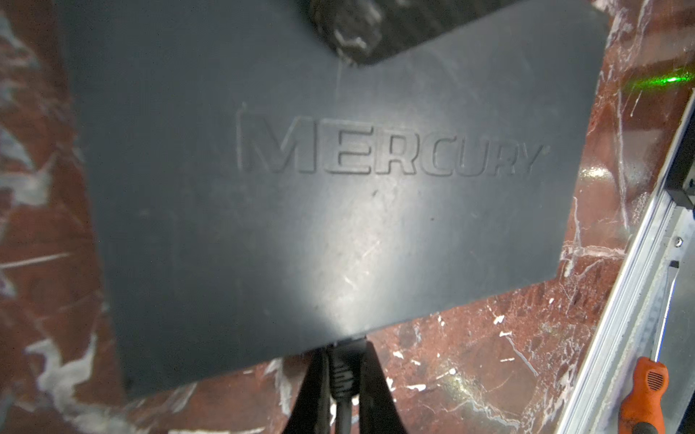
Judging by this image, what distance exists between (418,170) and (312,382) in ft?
0.221

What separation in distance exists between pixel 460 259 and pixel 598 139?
14.9 cm

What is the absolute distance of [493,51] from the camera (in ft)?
0.261

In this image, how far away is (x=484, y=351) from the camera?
148 millimetres

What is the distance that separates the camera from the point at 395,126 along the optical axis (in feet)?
0.226

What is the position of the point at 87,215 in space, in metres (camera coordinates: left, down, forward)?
(0.065, 0.000, 0.061)

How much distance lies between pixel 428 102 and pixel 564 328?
217mm

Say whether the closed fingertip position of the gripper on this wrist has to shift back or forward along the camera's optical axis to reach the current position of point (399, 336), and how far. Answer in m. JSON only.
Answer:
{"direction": "forward", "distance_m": 0.021}

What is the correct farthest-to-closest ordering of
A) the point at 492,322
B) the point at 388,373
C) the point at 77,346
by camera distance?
the point at 492,322 > the point at 388,373 > the point at 77,346

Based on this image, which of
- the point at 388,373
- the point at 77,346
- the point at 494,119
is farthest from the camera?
the point at 388,373

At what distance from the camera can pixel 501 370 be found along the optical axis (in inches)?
6.32

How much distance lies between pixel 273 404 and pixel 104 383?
0.173ft

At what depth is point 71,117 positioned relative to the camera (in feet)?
0.187

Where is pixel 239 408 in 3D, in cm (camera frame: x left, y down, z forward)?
(3.9, 6.4, 8.8)

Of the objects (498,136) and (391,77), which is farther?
(498,136)

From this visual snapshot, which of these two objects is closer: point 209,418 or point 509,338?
point 209,418

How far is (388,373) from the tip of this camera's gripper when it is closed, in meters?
0.036

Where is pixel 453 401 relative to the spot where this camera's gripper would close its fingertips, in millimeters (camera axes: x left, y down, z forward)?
(-64, 52, 50)

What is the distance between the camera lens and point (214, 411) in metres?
0.084

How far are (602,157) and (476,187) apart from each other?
0.147 metres

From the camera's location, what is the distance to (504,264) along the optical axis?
0.336 feet

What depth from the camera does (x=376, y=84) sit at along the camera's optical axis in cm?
6.4

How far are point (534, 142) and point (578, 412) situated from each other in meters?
0.285

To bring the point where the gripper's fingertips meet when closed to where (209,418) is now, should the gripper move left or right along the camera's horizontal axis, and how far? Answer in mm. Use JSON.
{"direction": "left", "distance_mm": 46}

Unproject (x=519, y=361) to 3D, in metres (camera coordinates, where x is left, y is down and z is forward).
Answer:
(-0.120, 0.094, 0.168)

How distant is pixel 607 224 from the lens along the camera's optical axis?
184 mm
